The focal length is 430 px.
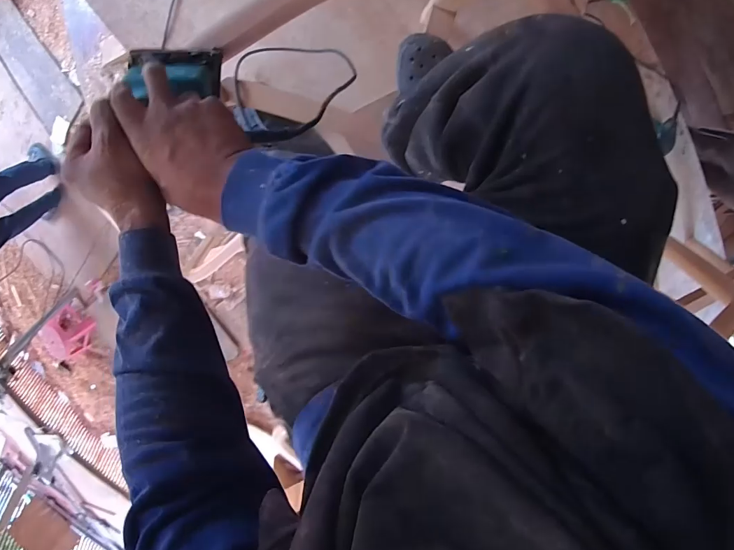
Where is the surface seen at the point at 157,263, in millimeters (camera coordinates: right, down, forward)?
(-172, -10, 323)

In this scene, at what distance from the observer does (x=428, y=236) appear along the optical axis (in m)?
0.245

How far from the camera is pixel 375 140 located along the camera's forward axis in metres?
0.733

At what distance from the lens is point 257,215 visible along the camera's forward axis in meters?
0.287

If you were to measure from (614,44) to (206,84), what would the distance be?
37.1 cm

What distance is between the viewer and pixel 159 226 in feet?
1.078

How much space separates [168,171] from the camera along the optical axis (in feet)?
0.963

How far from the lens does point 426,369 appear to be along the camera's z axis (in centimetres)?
28.6

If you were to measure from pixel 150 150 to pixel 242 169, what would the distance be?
0.261 feet

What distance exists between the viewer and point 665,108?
1006 millimetres

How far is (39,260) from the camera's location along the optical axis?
1.982 meters

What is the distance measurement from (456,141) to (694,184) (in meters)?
1.174

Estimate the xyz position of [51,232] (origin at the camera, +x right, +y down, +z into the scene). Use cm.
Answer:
(-175.7, -23.9, 190.2)

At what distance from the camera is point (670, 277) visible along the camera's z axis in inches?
45.20

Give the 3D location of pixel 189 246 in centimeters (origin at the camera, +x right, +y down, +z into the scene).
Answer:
(-90.7, -14.9, 206.3)
